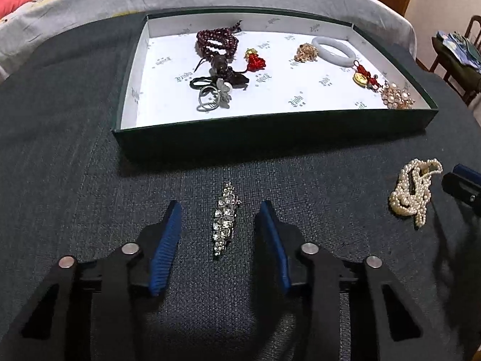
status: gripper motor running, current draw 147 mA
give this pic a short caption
gripper reaching for sparkly jewelry on a dark cloth
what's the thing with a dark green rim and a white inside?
a shallow box or tray
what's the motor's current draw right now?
147 mA
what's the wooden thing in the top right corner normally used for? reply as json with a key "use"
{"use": "sitting on"}
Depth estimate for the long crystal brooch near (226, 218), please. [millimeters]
118 mm.
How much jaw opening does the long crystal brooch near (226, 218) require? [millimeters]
12 mm.
